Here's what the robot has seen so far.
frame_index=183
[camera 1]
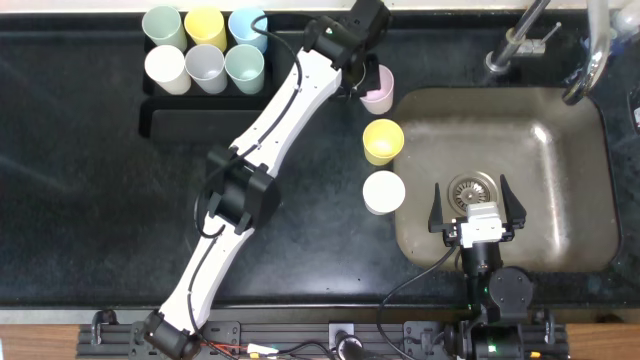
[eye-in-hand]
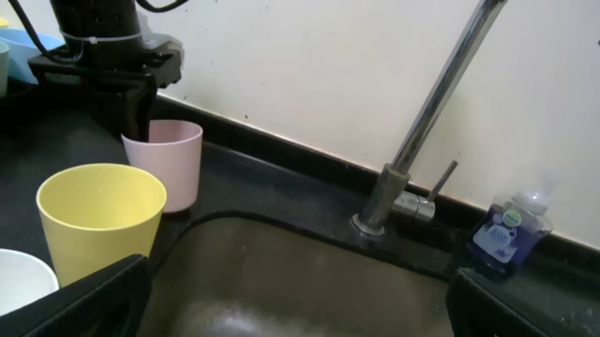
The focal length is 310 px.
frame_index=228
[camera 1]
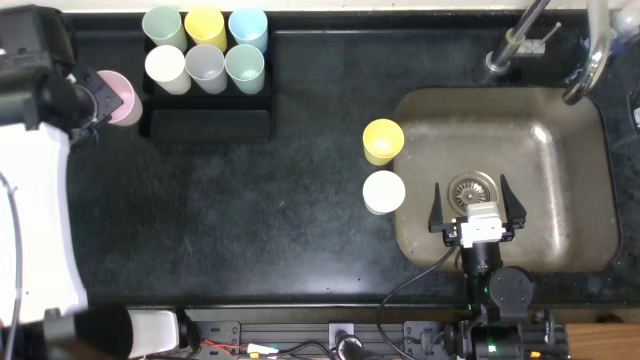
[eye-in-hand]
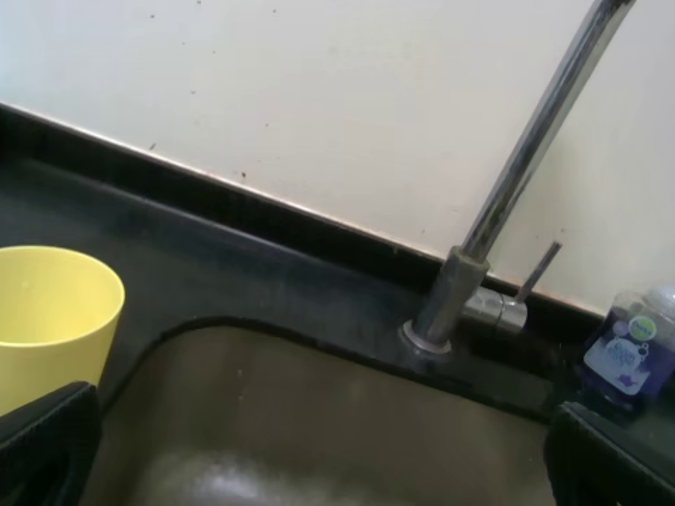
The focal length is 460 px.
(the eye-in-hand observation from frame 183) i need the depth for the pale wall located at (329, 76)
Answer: The pale wall located at (329, 76) sits about 46.2 centimeters away.
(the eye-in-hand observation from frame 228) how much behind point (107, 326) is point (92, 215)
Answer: Around 23.0 centimeters deeper.
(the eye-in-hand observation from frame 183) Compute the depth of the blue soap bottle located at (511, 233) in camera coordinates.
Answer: Around 44.2 centimeters.
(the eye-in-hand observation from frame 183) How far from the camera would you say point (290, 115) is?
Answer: 49.5 centimeters.
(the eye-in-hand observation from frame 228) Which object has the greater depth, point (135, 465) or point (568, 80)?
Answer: Point (568, 80) is further.
